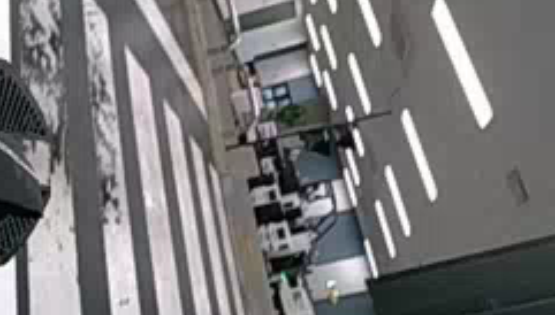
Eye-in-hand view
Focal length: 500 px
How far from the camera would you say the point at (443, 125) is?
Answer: About 557.8 cm
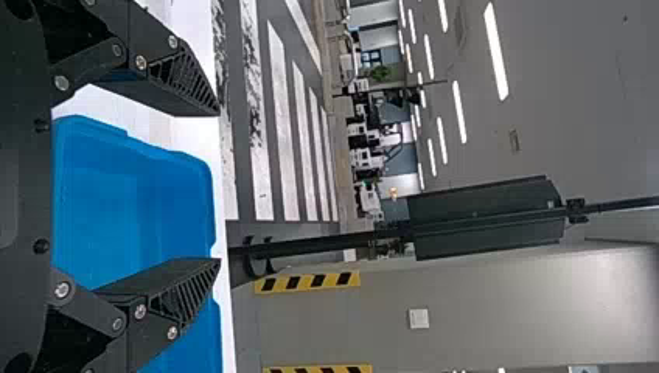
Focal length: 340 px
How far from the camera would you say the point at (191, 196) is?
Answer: About 48.2 cm
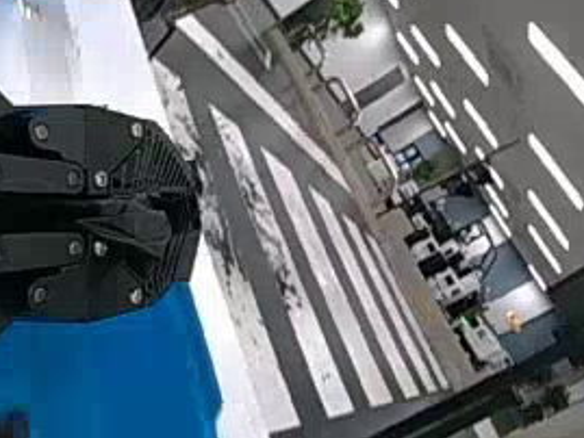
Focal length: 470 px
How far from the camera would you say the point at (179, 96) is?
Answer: About 298.3 cm
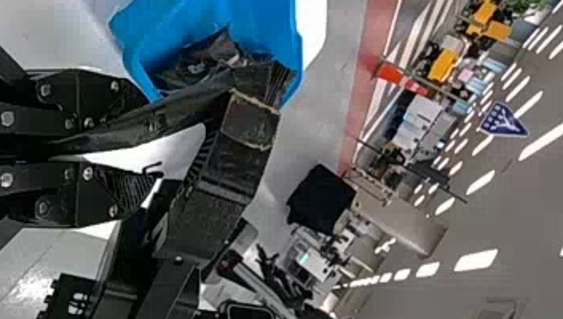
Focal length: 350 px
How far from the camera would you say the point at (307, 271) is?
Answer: About 655.2 cm
